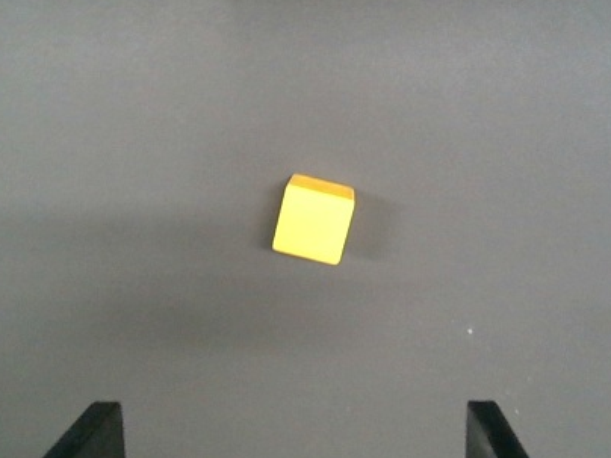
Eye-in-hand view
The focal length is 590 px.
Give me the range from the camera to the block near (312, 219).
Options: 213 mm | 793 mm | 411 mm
411 mm
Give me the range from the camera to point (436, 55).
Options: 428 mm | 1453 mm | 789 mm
428 mm
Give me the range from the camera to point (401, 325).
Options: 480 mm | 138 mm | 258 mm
480 mm
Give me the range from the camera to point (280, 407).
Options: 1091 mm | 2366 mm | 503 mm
503 mm
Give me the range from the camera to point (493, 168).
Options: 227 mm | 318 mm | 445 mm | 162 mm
445 mm
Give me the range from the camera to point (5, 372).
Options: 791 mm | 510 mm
510 mm
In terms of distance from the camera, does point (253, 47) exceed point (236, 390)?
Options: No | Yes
No
